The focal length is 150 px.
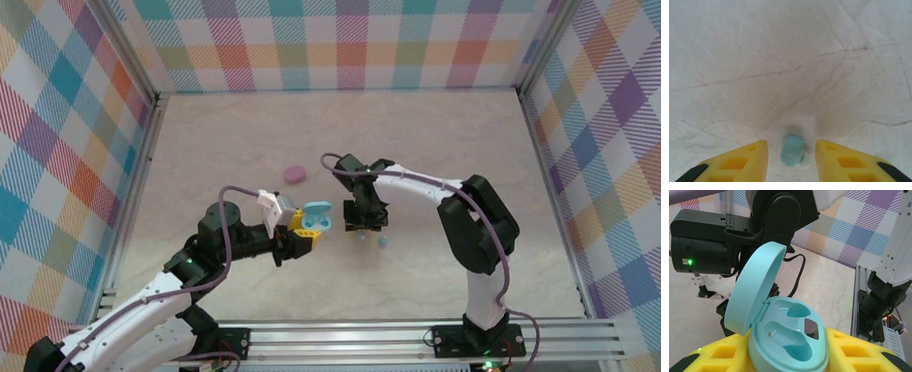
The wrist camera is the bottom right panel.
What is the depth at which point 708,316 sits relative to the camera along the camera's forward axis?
330 millimetres

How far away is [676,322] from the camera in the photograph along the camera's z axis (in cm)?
30.3

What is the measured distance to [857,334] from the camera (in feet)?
1.266

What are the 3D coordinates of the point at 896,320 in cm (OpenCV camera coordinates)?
(33.7, 12.1, 45.9)

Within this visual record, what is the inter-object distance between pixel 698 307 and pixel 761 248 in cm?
34.3

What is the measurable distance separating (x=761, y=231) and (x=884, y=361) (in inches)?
5.57

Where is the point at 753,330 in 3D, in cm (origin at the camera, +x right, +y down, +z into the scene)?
(-1.6, 2.3, 6.9)

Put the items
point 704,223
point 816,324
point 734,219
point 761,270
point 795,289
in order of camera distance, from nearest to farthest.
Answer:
1. point 761,270
2. point 816,324
3. point 704,223
4. point 734,219
5. point 795,289

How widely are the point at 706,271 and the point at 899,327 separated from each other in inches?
20.51

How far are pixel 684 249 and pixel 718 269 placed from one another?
3.7 centimetres

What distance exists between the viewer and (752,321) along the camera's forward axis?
0.071 metres

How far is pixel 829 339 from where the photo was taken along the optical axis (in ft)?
0.241

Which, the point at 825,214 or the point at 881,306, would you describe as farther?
the point at 825,214

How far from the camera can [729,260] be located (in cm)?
17.0

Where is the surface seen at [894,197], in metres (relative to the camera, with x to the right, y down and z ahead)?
(0.390, -0.309, 0.542)

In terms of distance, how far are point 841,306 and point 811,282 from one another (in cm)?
12.4

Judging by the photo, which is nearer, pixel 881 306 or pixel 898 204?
pixel 881 306

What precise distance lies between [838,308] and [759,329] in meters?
0.414

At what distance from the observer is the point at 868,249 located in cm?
66.1

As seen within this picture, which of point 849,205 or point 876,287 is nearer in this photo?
point 876,287

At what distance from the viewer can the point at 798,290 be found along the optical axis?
18.42 inches

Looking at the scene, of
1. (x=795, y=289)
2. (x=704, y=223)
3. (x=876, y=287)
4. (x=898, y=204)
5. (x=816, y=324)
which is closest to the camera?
(x=816, y=324)

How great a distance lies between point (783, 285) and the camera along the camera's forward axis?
1.542ft
